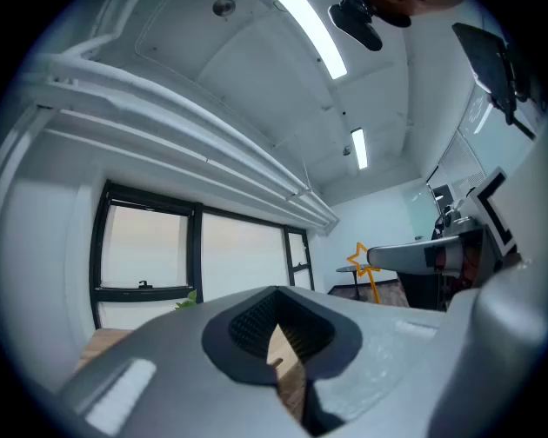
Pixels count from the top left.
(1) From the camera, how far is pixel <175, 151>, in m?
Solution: 0.854 metres
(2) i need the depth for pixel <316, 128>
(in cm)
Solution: 206.9 centimetres
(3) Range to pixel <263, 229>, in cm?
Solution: 209.2 centimetres
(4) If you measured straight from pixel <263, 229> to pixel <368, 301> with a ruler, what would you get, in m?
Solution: 2.410 metres
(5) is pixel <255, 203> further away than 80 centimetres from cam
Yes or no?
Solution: yes
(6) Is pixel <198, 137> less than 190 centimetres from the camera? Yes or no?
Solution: yes
